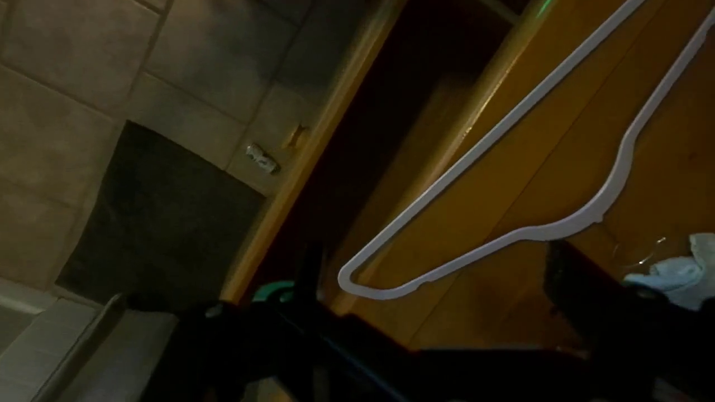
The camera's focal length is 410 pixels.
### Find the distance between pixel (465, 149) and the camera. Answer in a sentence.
The distance from the camera to pixel (465, 149) is 14.4 inches.

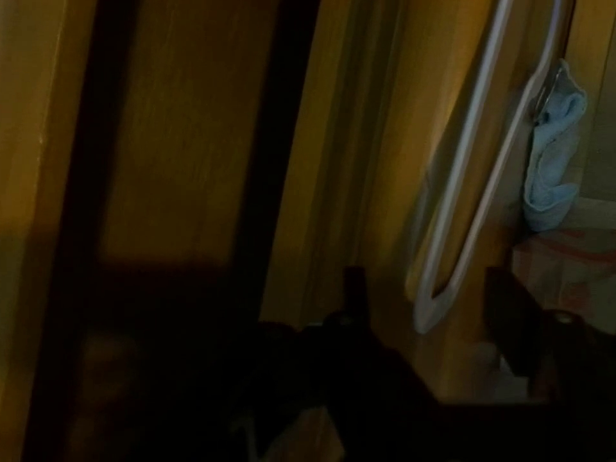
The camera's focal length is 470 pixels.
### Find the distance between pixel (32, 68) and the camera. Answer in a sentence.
The distance from the camera to pixel (32, 68) is 6.4 inches.

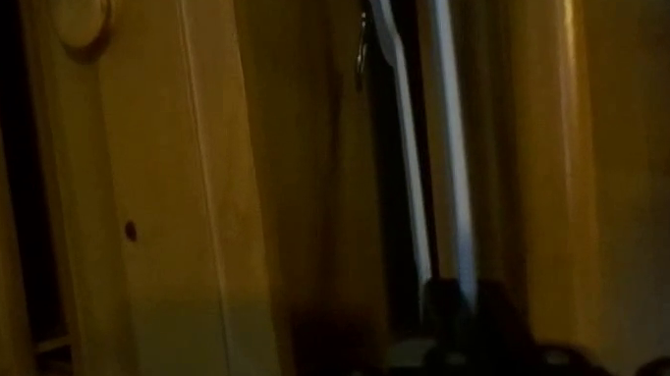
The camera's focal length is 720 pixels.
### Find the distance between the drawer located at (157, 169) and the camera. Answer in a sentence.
The distance from the camera to the drawer located at (157, 169) is 13.2 inches.

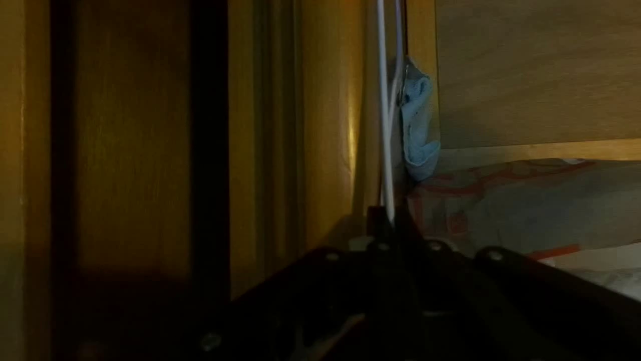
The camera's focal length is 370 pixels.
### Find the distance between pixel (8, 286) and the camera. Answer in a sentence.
The distance from the camera to pixel (8, 286) is 5.4 inches.

